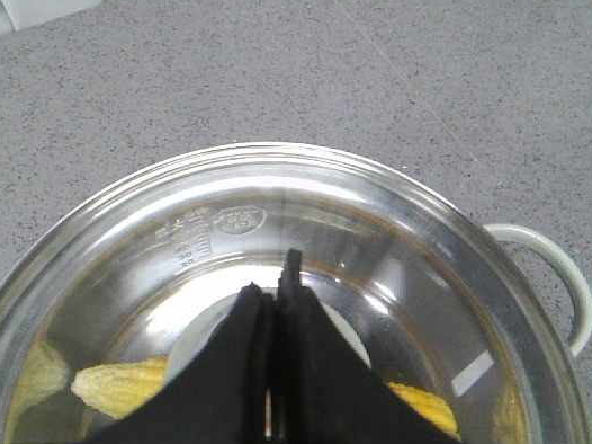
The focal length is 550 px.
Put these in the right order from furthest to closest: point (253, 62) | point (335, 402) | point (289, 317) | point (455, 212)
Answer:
1. point (253, 62)
2. point (455, 212)
3. point (289, 317)
4. point (335, 402)

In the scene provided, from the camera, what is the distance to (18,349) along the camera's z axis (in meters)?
0.22

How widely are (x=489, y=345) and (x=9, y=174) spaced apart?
35.9 centimetres

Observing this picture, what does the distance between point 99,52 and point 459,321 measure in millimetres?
388

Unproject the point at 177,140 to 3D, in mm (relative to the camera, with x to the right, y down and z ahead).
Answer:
(-95, -65, 436)

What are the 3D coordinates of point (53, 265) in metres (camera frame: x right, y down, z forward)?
(-0.105, 0.019, 0.238)

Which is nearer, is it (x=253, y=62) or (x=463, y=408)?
(x=463, y=408)

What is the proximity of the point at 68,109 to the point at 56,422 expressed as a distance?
0.919ft

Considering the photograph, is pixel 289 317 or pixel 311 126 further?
pixel 311 126

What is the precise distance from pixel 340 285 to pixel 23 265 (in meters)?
0.16

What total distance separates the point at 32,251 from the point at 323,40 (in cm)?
34.5

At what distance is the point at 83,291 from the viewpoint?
0.828 ft

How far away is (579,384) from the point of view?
216mm

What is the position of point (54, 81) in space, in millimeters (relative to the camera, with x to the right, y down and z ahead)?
(-204, -119, 461)

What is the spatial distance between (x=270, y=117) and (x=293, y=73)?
0.173 feet

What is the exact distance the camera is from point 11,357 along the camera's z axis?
0.718 feet

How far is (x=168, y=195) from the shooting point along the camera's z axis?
10.26 inches

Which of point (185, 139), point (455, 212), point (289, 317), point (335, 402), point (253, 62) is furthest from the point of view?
point (253, 62)

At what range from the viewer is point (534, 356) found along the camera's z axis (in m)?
0.22

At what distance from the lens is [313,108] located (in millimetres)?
456

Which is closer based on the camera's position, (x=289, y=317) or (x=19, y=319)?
(x=289, y=317)

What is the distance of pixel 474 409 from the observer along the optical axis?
0.793 feet

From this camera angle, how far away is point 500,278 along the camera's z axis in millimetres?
236
